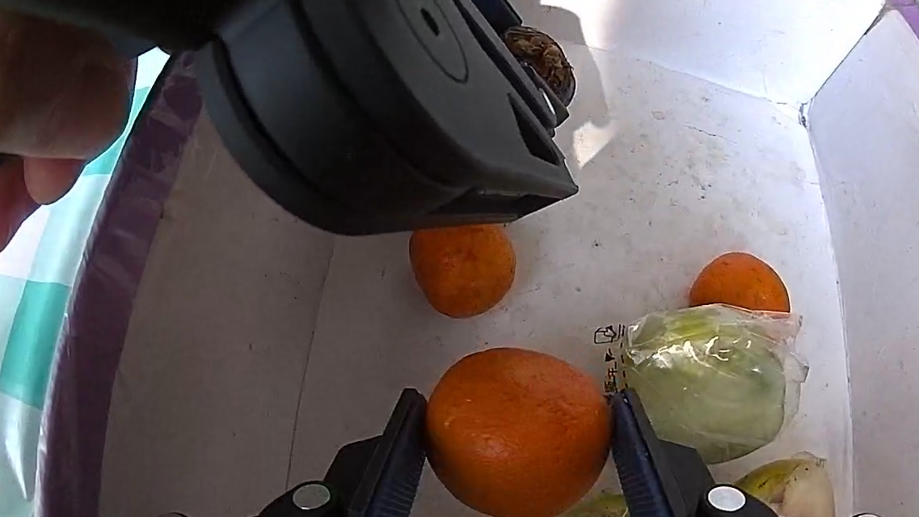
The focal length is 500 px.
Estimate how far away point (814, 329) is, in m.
0.206
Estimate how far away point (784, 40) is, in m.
0.221
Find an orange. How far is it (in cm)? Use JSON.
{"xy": [517, 424], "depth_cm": 9.4}
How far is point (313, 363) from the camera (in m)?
0.166
